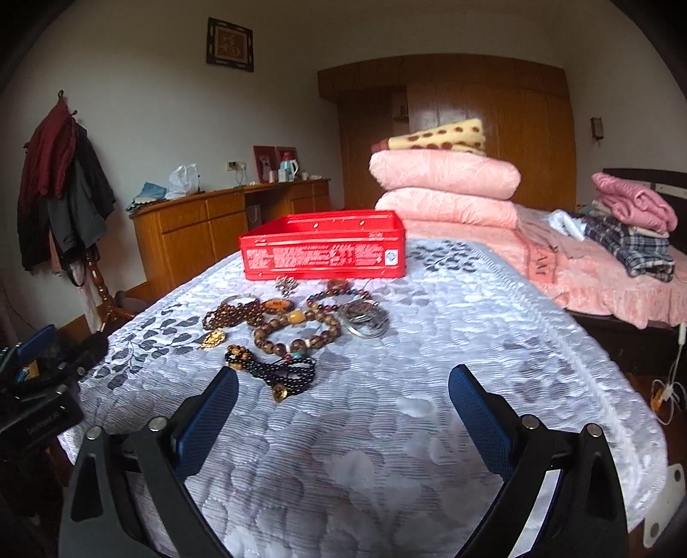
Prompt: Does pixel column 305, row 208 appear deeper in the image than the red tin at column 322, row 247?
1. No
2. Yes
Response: 2

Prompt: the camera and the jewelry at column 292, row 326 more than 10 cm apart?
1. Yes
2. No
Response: 1

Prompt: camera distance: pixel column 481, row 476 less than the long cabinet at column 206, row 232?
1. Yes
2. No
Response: 1

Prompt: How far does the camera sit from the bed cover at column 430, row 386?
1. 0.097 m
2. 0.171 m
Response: 2

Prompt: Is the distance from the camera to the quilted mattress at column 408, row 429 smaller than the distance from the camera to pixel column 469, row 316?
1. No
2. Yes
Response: 2

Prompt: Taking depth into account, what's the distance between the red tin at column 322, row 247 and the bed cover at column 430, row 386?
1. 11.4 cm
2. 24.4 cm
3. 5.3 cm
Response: 2

